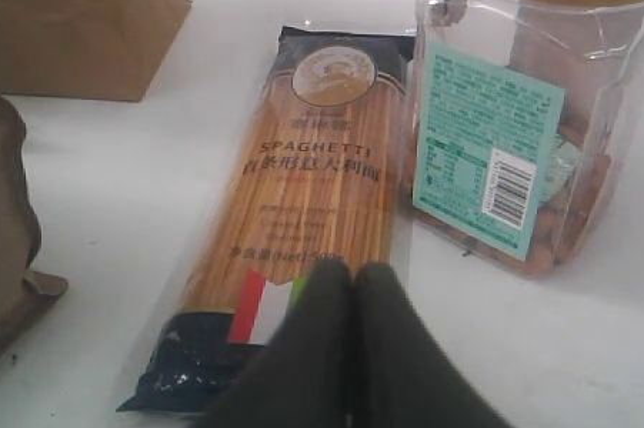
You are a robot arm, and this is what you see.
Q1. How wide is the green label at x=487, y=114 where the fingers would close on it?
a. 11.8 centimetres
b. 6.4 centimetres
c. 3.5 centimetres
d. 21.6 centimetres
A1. b

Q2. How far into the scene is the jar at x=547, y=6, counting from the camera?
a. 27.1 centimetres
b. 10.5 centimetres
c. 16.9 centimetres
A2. a

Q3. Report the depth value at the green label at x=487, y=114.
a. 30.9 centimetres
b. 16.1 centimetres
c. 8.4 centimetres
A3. a

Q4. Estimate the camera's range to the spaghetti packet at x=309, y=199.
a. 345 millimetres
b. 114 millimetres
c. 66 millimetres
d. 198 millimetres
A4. a

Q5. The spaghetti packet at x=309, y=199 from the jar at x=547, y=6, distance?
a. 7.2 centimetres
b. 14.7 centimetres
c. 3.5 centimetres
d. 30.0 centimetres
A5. b

